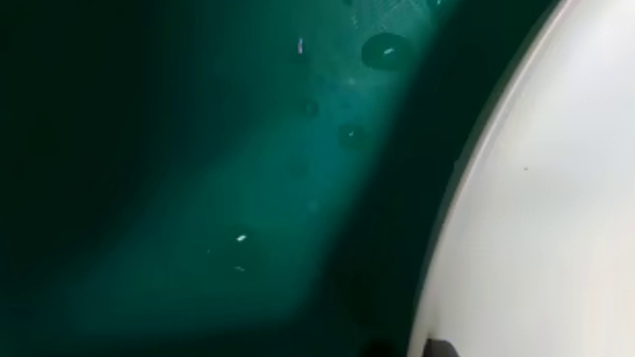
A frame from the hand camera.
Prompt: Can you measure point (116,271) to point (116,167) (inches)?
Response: Roughly 0.6 inches in a straight line.

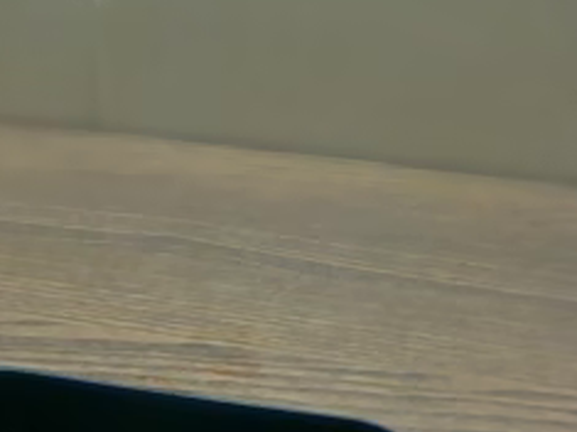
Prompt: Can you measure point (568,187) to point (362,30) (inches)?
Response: Roughly 7.7 inches in a straight line.

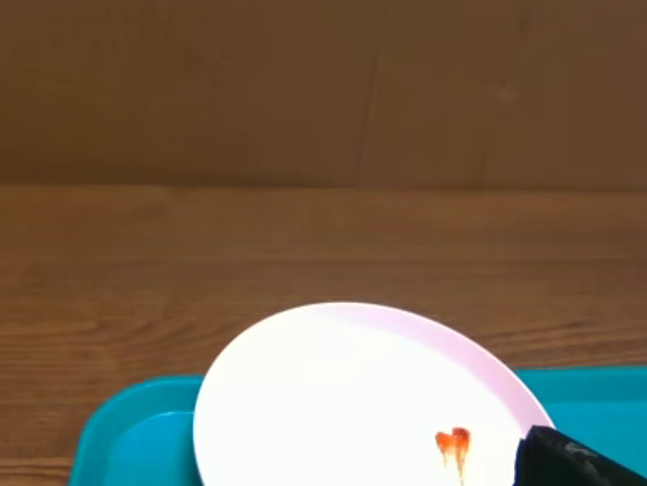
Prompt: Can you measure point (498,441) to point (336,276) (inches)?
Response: Roughly 7.8 inches in a straight line.

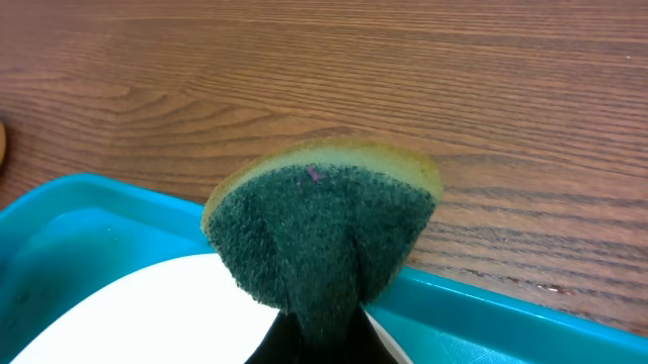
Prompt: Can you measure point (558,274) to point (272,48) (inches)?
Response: Roughly 8.9 inches in a straight line.

